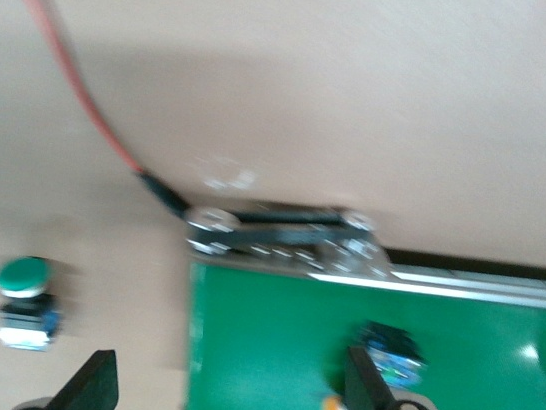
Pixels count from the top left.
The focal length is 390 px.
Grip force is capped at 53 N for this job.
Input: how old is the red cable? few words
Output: Can't tell from a photo
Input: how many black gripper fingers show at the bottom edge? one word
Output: Two
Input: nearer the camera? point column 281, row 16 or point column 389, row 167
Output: Point column 281, row 16
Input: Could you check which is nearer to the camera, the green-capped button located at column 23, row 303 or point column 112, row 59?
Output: Point column 112, row 59
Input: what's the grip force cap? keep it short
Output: 53 N
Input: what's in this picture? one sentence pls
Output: A blurry view of a pale surface with a red cable running to a metal fitting at the edge of a green panel, a small green-topped item on the left, a dark-topped item on the panel, and black gripper fingers at the bottom.
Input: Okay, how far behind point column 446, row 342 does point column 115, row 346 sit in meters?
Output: 0.095m
